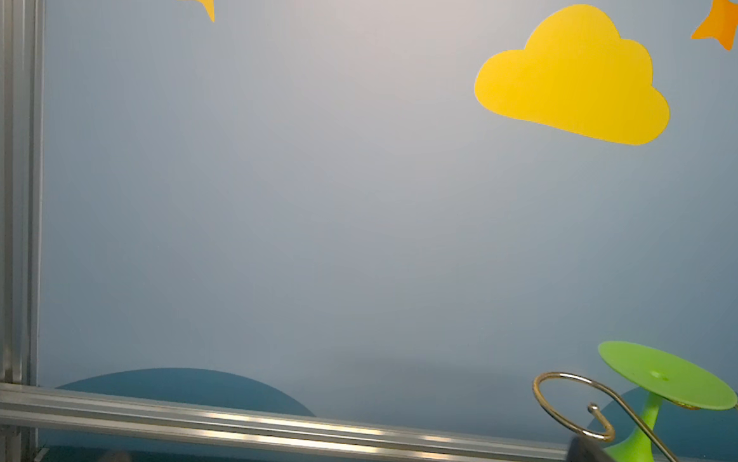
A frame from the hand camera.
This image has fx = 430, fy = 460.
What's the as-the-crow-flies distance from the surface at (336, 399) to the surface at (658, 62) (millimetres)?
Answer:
553 mm.
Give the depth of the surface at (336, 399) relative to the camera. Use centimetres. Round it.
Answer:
58 cm.
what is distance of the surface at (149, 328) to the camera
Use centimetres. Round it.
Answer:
51 cm.
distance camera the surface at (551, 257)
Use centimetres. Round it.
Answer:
57 cm.
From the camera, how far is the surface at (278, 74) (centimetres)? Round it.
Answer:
45 cm.
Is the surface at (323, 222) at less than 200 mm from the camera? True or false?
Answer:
False.
